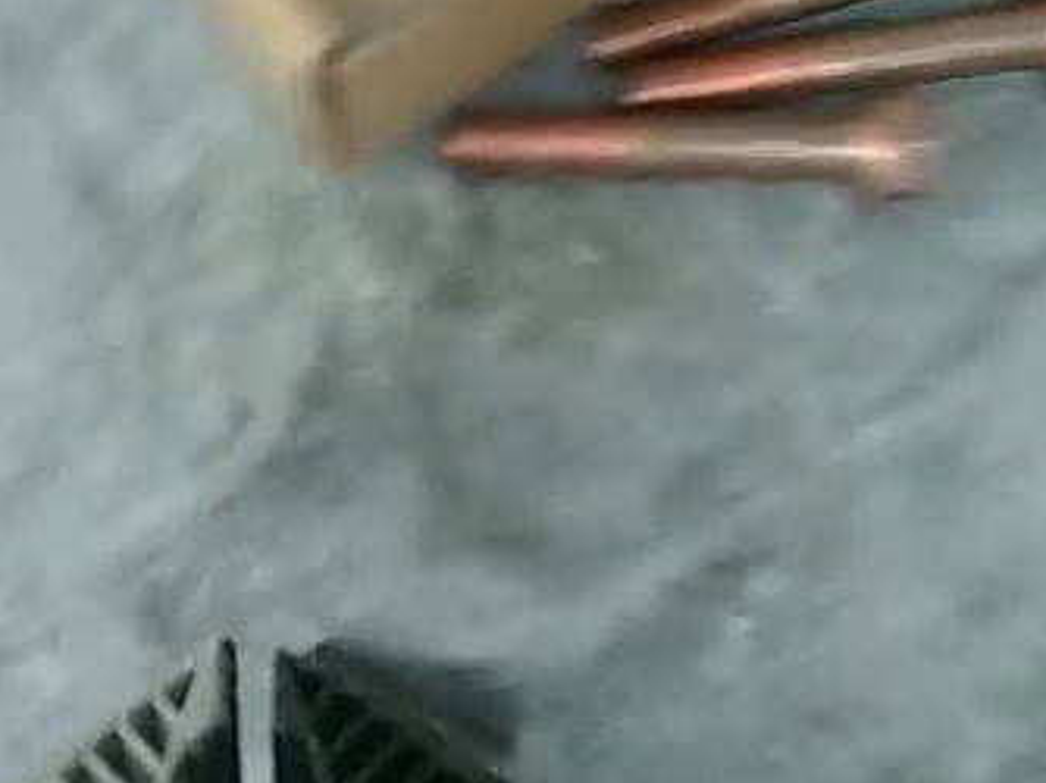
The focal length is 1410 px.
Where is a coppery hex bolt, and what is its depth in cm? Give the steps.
Position in the image: (881, 148)
Endpoints: (462, 167), (938, 144)
Apparent size = √((938 − 462)² + (167 − 144)²) = 477 px
Physical size ≈ 7.5 cm
Depth = focal length × physical size / apparent size = 1410 × 7.5 / 477 = 22.2 cm
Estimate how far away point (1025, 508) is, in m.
0.21
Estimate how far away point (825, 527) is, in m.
0.22
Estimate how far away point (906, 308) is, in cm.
22.1
